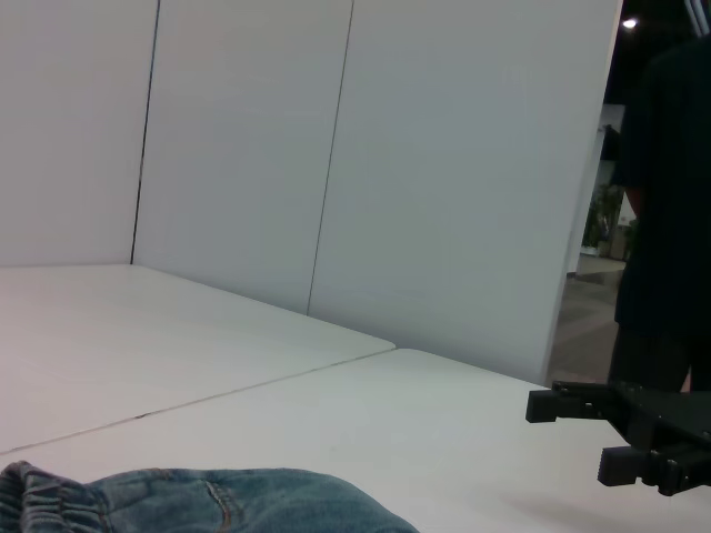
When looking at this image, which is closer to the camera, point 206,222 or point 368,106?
point 368,106

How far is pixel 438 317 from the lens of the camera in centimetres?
100.1

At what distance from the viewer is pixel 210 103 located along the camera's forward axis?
118.7 centimetres

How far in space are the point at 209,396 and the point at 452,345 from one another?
440mm

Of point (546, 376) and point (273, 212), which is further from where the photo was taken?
point (273, 212)

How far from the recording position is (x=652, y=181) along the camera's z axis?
137.1 centimetres

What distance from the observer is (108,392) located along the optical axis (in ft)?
2.084

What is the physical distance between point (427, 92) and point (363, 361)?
16.05 inches

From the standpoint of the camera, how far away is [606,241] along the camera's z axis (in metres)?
4.733

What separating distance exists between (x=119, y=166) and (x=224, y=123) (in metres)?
0.216

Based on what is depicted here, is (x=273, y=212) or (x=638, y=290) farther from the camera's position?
(x=638, y=290)

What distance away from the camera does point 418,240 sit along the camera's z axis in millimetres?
1012

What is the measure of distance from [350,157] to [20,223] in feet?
1.781

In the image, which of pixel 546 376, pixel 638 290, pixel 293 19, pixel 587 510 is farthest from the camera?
pixel 638 290

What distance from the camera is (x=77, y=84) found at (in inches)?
44.16

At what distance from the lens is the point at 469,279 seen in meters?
0.975

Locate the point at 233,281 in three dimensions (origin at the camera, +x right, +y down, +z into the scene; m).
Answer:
(-0.201, 0.020, 1.191)

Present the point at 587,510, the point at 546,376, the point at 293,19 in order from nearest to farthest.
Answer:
the point at 587,510 < the point at 546,376 < the point at 293,19

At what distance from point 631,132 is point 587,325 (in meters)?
2.609

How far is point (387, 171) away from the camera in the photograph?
1030 mm

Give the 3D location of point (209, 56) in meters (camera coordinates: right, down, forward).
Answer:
(-0.240, -0.372, 1.180)

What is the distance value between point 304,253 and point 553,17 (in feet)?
1.662

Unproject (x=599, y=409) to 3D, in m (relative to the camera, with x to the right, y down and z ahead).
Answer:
(0.184, 0.102, 0.501)
